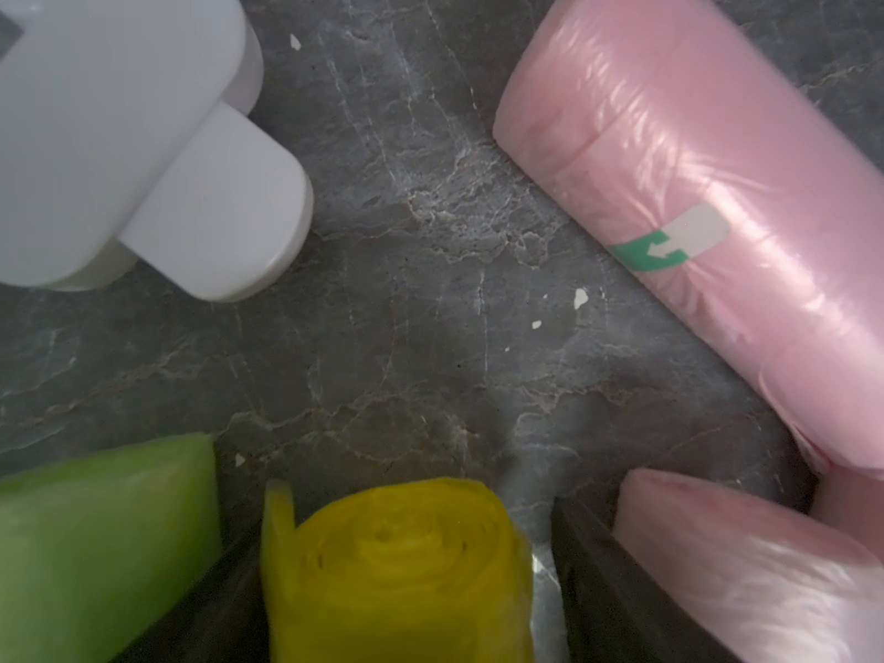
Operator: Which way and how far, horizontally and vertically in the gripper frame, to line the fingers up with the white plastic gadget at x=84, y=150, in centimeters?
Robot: 7.1 to the left, 8.2 up
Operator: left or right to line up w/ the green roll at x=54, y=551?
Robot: left
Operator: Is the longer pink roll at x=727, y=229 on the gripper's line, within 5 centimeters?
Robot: no
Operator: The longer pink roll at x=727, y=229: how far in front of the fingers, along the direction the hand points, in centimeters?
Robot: 1.8
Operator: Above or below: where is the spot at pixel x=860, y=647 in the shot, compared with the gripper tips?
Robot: below
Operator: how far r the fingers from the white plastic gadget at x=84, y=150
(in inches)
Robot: 4.4
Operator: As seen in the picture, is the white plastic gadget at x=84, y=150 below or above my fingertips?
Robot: above
